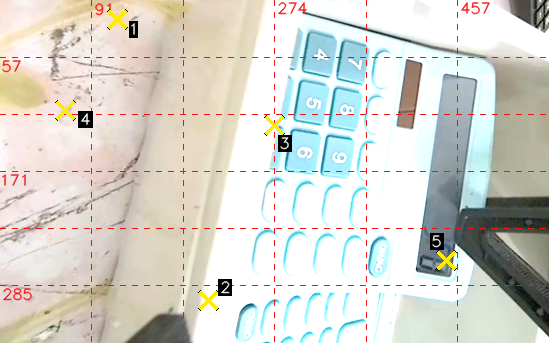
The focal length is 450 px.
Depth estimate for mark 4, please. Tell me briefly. Depth: 242mm.
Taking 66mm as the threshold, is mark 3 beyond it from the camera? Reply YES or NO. YES.
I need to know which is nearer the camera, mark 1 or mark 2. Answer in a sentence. Mark 2 is closest.
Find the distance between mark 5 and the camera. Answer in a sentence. It's 240mm away.
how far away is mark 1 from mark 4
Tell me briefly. Best guess: 46mm.
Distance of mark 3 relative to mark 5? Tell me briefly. Best guess: 156mm.
